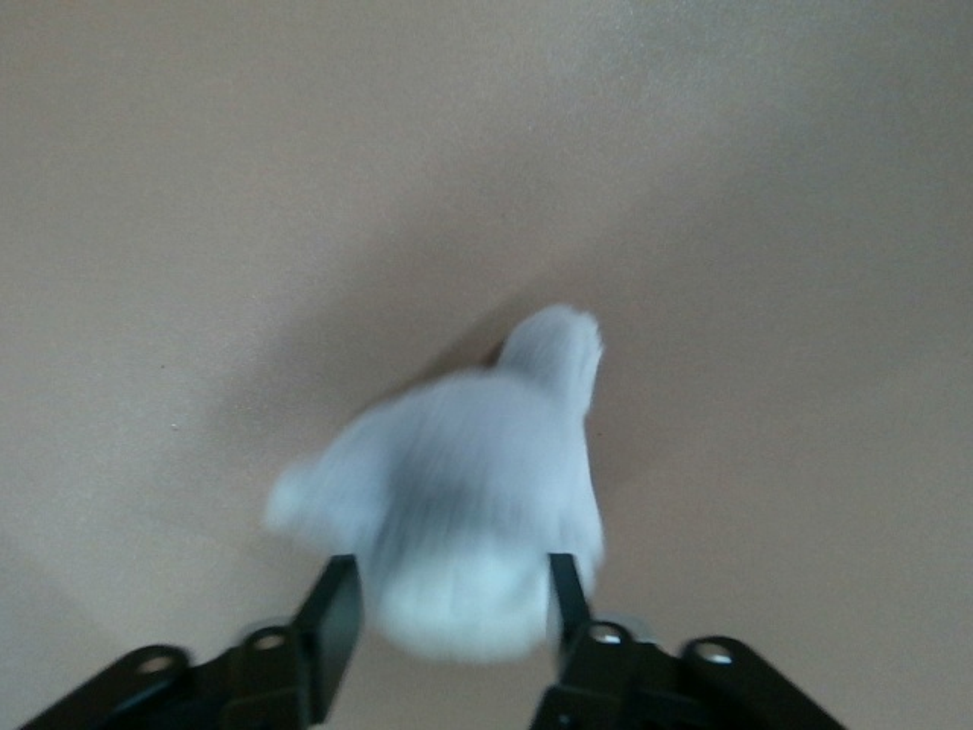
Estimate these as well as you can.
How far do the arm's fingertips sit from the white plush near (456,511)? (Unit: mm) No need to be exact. 19 millimetres
